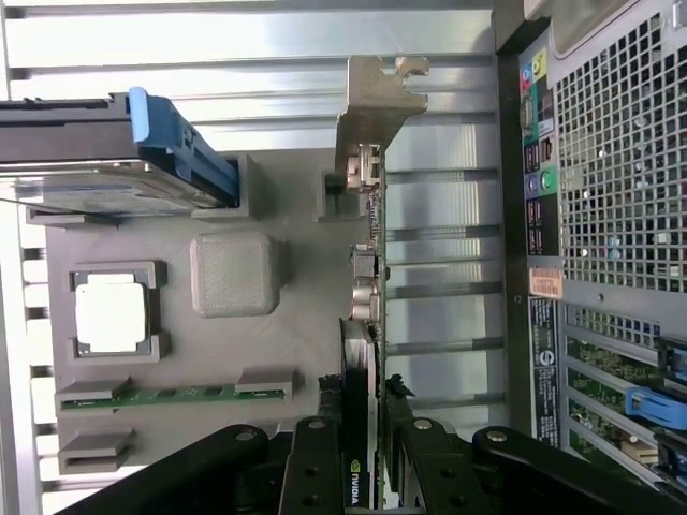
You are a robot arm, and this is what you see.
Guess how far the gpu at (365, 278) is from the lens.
The camera is 15.0 cm from the gpu at (365, 278).
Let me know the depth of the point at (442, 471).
About 8.4 cm from the camera.
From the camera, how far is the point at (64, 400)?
Around 25.7 cm.
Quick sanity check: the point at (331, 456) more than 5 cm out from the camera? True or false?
true
